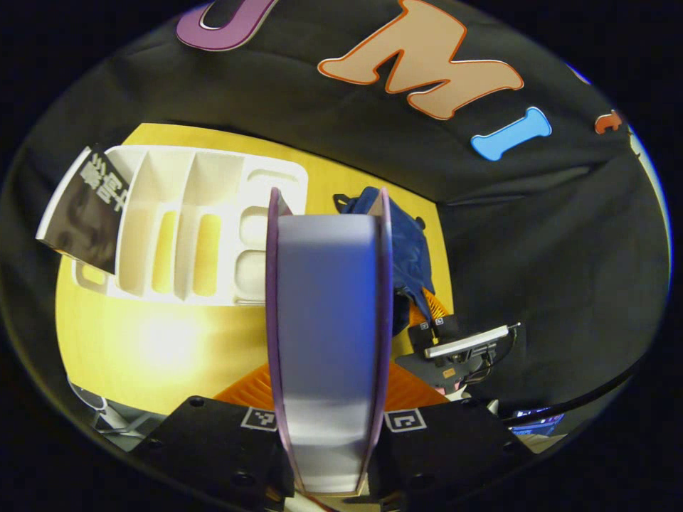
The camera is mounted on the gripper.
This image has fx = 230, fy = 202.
What distance separates the surface at (465, 132) from the camera? Roughly is fine. Don't use digits.
Answer: Three hundred seventy-nine millimetres
Along the viewing direction, how far away is the surface at (216, 330)? Roughly is fine. Don't use digits.
Answer: Three hundred sixty-three millimetres
The surface at (179, 382) is how far from the camera? Roughly is fine. Don't use digits.
Answer: Two hundred eighty-nine millimetres
How much distance separates the camera from the surface at (308, 426)? Roughly is fine. Don't use digits.
Answer: Sixty-five millimetres
